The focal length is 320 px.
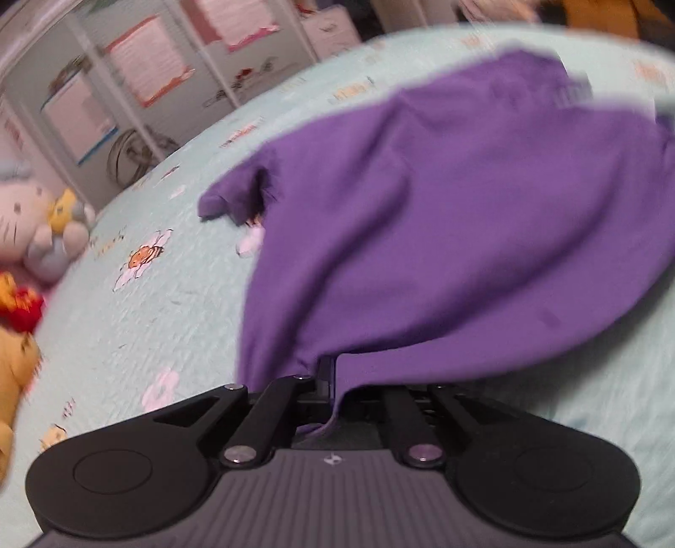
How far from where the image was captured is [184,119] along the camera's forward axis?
6.027 ft

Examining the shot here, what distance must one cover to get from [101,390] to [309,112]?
2.094 feet

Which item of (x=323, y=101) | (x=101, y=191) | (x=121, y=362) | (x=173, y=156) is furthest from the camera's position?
(x=101, y=191)

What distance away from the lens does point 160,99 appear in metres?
1.673

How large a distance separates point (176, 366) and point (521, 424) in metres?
0.263

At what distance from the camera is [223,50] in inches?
64.87

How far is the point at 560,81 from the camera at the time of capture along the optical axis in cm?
28.0

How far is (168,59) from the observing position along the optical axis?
4.998 ft

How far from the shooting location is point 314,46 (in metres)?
1.854

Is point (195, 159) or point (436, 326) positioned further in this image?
point (195, 159)

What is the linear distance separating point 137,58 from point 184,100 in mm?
528

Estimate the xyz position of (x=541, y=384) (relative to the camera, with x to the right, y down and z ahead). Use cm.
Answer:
(10.3, 4.9, 12.4)

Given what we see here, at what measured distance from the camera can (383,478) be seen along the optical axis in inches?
2.06

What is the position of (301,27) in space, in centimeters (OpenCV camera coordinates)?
(-22.9, -191.9, 172.8)

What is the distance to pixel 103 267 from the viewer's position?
56.8 centimetres

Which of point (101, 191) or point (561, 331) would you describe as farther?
point (101, 191)

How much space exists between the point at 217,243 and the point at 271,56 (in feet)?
7.170

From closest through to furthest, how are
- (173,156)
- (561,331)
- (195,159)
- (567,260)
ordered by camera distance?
(561,331), (567,260), (195,159), (173,156)

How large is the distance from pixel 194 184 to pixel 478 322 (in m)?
0.654

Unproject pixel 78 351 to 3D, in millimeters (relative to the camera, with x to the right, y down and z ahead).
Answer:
(-402, 104, 367)

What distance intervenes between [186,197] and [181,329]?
0.402m

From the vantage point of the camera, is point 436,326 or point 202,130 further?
point 202,130

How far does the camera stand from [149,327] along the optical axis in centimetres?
30.8
